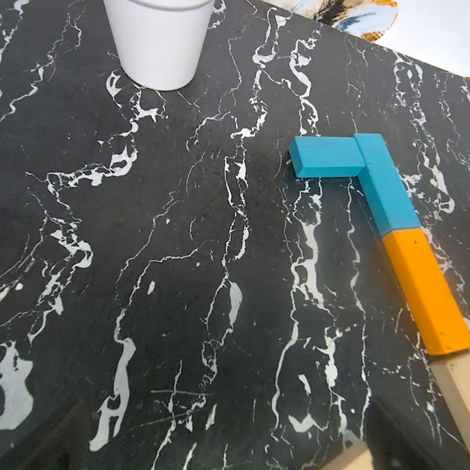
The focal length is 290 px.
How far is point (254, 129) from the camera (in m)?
0.251
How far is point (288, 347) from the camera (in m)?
0.184
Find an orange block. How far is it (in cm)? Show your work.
Pixel: (437, 314)
Endpoints: (407, 300), (446, 282)
Apparent span = sqrt((446 - 407)^2 + (300 - 282)^2) = 43 px
Real span: about 3.1 cm
Depth = focal length * real span / apparent span = 290 * 3.1 / 43 = 20.9 cm
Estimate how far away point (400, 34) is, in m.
0.358
